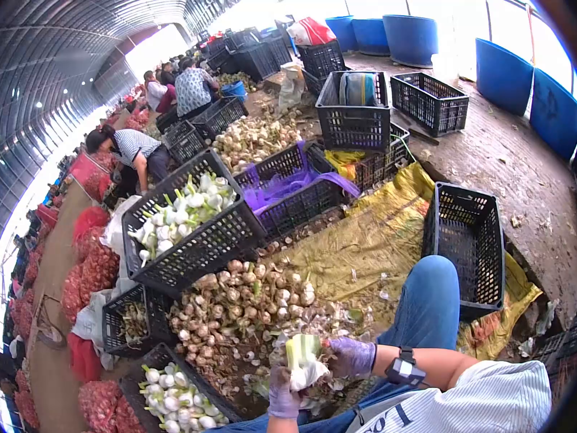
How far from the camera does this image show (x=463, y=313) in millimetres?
542

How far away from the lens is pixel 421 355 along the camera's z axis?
0.28 meters

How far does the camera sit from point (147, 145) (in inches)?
57.99

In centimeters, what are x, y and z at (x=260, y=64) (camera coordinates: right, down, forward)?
(-31.9, -195.5, 234.2)

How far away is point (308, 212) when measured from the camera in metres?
1.00

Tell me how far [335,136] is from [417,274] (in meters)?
0.67

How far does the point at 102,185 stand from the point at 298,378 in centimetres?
278.9

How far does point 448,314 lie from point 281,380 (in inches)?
14.46

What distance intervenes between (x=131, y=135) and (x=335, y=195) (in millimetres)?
1611

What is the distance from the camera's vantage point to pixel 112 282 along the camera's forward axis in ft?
4.08

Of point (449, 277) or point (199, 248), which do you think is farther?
point (199, 248)

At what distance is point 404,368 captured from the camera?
25.2cm

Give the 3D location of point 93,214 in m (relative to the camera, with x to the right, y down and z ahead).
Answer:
(-2.211, -0.037, 1.791)

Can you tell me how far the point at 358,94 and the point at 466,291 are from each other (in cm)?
90.7

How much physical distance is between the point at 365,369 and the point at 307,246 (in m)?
0.66

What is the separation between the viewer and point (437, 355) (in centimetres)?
26.8

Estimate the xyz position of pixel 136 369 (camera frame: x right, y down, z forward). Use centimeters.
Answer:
(-57.7, 59.4, 54.7)

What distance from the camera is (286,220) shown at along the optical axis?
96.0cm

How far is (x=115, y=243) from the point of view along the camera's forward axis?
962mm
